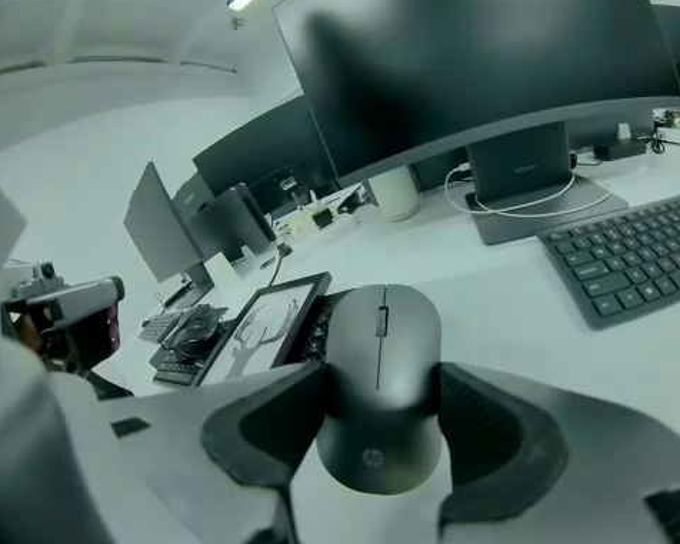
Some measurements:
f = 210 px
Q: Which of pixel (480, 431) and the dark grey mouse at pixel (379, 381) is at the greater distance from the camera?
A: The dark grey mouse at pixel (379, 381).
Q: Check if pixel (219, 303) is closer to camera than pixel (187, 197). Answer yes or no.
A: Yes.
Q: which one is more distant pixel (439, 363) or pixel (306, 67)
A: Pixel (306, 67).
